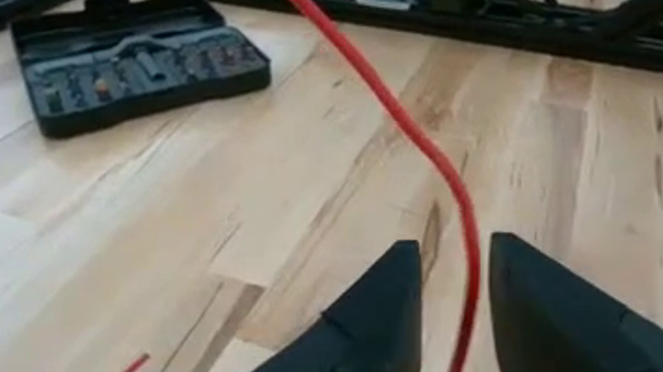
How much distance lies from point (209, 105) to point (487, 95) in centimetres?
20.1

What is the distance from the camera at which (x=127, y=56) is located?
458 mm

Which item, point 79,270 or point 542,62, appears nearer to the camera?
point 79,270

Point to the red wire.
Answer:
(364, 73)

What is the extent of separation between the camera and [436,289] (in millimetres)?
287

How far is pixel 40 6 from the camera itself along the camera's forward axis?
0.573 meters

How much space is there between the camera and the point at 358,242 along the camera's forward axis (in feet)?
1.032

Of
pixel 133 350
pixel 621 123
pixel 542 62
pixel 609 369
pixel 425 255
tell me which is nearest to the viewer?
pixel 609 369

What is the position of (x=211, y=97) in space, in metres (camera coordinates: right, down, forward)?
(-0.084, -0.063, 0.437)

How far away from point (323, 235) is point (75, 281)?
120mm

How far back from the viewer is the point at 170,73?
437 mm

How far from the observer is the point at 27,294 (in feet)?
0.967

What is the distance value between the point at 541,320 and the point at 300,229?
0.253m

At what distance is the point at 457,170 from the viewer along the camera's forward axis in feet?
1.195

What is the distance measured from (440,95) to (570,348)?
1.266ft

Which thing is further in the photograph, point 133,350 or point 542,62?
point 542,62

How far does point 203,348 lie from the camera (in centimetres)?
26.6

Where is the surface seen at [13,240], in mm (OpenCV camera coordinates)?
(-161, 28, 326)

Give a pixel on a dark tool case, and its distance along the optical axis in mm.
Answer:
(136, 54), 459 mm
